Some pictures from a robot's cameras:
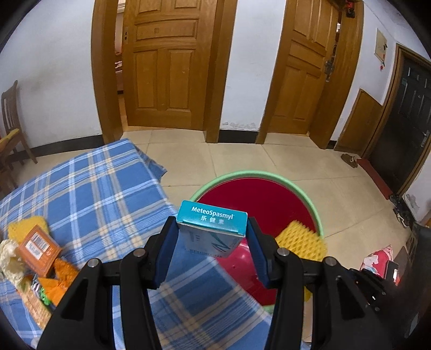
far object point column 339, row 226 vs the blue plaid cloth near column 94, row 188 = Point column 339, row 226
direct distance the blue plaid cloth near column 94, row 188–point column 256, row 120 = 1.32m
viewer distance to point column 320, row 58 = 1.11m
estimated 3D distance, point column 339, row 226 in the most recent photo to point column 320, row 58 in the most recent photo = 1.63m
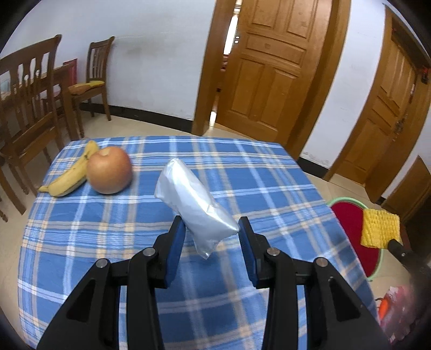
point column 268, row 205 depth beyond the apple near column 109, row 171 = 0.08m
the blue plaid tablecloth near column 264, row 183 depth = 0.30m
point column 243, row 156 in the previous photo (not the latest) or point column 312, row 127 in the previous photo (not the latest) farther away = Point column 312, row 127 in the previous photo (not the latest)
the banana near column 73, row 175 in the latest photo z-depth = 0.19m
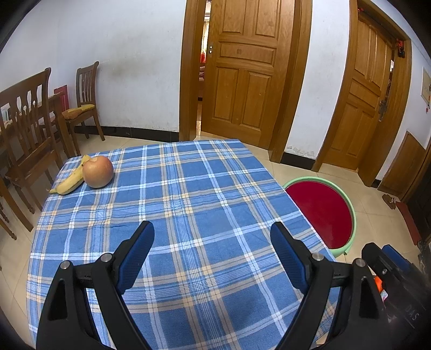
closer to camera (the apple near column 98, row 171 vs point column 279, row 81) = The apple near column 98, row 171
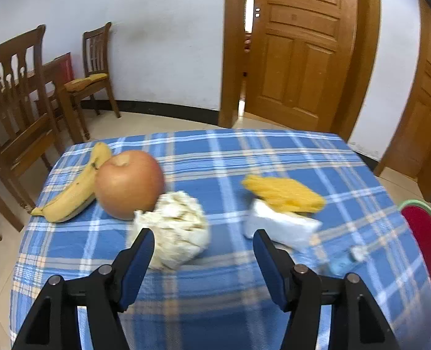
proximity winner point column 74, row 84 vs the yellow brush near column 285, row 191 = The yellow brush near column 285, row 191
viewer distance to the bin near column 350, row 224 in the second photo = 0.36m
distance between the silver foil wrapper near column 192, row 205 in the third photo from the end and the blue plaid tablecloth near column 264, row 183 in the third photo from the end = 0.22m
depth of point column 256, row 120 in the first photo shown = 1.31m
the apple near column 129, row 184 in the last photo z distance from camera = 0.15m
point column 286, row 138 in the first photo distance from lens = 1.66m
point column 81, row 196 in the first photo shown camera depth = 0.21m
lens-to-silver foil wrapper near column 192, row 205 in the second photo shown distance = 0.11m
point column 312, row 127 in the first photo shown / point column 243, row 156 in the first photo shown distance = 1.15m
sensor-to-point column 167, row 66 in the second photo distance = 1.11m
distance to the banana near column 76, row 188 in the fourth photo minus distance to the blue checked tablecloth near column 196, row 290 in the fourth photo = 0.03m
